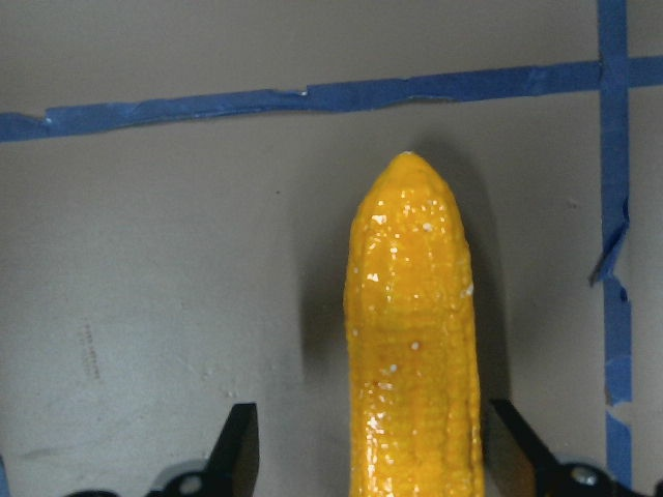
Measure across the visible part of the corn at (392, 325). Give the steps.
Actual size: about 3.7 cm
Opposite edges: (346, 327), (473, 323)
Size in pixels = sqrt((473 - 346)^2 + (327 - 323)^2) = 127 px
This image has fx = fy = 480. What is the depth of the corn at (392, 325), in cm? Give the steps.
Distance = focal length * actual size / size in pixels = 480 * 3.7 / 127 = 14.0 cm
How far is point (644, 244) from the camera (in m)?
0.169
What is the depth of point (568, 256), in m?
0.169
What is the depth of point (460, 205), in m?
0.167
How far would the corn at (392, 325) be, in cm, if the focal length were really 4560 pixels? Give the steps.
Distance = focal length * actual size / size in pixels = 4560 * 3.7 / 127 = 132.9 cm
